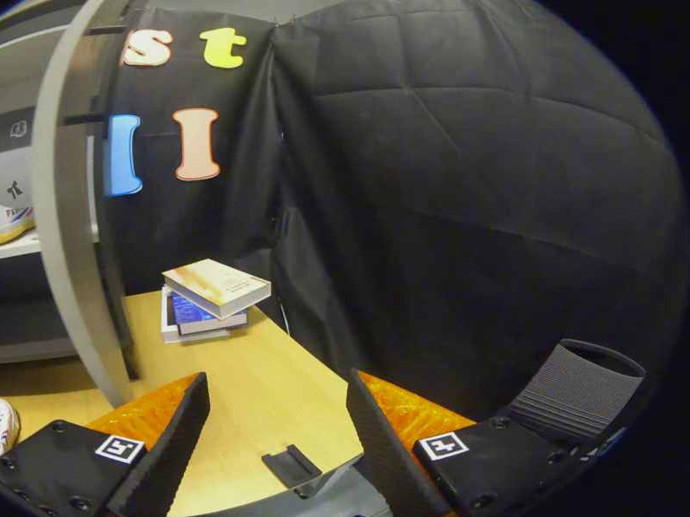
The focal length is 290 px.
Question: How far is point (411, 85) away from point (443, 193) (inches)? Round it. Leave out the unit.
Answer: 13

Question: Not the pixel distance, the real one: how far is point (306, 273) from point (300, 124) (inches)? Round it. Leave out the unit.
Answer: 24

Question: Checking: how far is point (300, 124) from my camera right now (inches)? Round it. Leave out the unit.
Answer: 33

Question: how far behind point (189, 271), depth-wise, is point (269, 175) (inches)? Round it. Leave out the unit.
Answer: 12

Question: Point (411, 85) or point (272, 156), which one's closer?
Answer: point (411, 85)

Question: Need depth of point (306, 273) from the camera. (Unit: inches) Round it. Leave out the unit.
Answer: 39

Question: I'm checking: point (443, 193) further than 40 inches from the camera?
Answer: No

